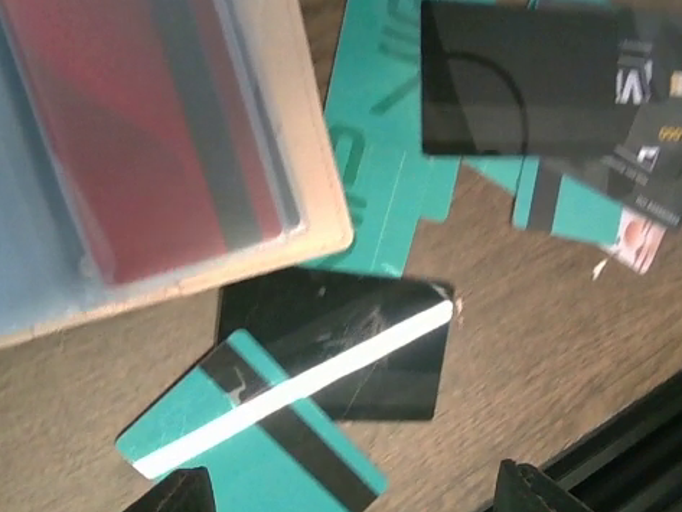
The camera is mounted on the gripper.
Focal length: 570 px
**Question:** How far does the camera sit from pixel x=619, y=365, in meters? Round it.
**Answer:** ~0.25 meters

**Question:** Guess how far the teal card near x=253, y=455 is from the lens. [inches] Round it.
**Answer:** ~7 inches

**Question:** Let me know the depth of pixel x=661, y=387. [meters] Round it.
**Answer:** ~0.26 meters

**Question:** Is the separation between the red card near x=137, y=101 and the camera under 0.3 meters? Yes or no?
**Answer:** yes

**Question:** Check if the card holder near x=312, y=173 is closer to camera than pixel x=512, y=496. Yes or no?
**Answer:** no

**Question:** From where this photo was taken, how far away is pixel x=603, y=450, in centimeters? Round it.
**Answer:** ~25 centimeters

